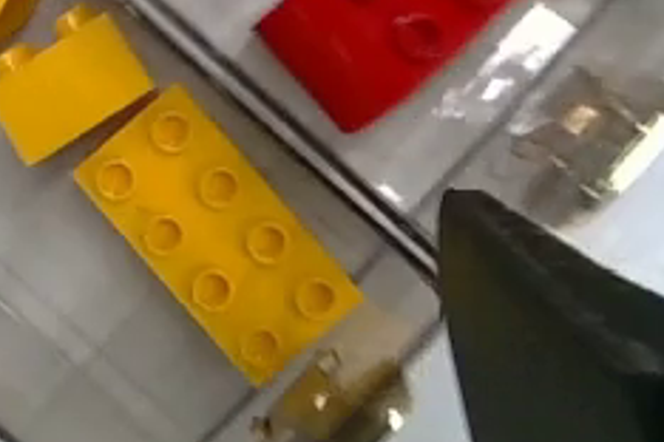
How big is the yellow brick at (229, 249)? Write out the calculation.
Physical size: about 6.3 cm
Opposite edges: (124, 129), (311, 342)
Apparent size = sqrt((311 - 124)^2 + (342 - 129)^2) = 283 px
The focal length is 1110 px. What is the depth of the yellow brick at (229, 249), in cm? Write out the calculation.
Depth = focal length * physical size / apparent size = 1110 * 6.3 / 283 = 24.7 cm
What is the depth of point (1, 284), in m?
0.267
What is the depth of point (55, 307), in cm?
26.7
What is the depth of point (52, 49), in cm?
23.3
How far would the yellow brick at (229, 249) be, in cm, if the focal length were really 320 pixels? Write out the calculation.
Depth = focal length * physical size / apparent size = 320 * 6.3 / 283 = 7.1 cm
